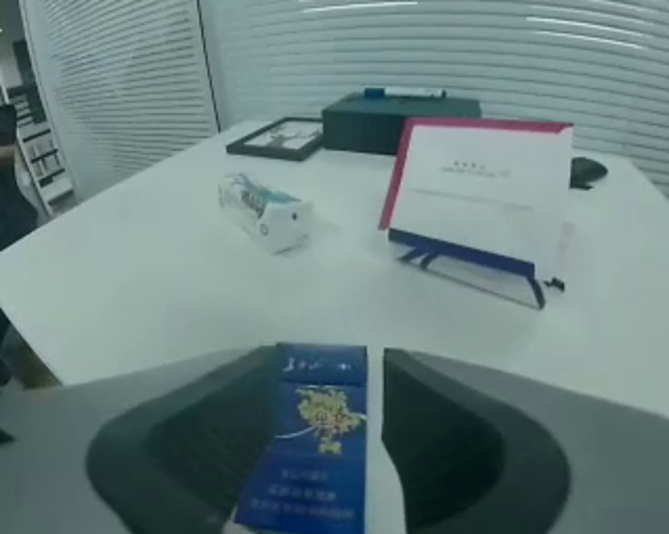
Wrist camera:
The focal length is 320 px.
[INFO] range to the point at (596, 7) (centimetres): 29.2
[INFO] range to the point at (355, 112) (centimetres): 42.2
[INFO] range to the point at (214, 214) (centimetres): 33.7
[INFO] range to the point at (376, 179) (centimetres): 38.6
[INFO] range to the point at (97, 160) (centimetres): 104.1
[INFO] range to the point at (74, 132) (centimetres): 100.9
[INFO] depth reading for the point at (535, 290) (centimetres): 19.5
